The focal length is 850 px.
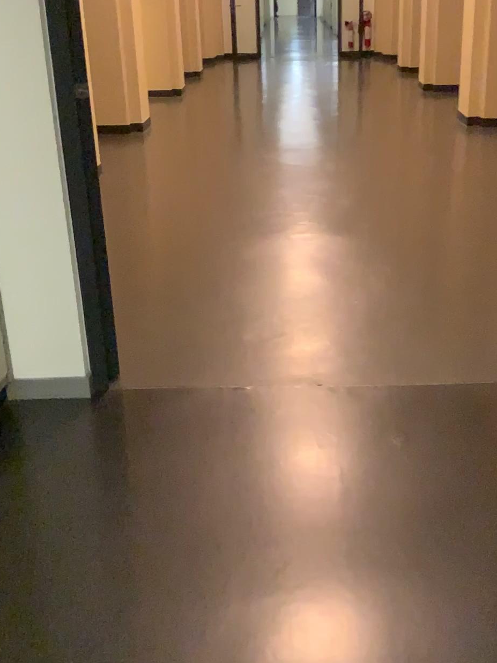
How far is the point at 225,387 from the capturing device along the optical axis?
3239 millimetres

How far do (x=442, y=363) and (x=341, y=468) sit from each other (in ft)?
2.95

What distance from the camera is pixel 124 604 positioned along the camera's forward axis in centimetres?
212

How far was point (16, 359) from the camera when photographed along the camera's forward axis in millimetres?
3164

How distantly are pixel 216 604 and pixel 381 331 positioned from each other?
1846 mm

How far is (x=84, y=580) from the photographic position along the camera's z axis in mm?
2210

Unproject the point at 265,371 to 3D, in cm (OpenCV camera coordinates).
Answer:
(7, 16, 336)

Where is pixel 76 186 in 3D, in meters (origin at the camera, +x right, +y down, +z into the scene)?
(-0.59, -0.50, 2.94)

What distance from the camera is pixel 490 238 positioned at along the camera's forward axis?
4851 millimetres

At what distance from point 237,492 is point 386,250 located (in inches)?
98.2

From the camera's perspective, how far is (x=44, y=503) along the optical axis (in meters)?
2.54

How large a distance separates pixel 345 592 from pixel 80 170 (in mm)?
1662

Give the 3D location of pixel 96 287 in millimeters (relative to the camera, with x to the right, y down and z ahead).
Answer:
(-548, -161, 3111)

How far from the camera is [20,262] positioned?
119 inches

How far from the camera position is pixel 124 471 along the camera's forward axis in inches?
106

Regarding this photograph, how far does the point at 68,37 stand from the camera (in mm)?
2763
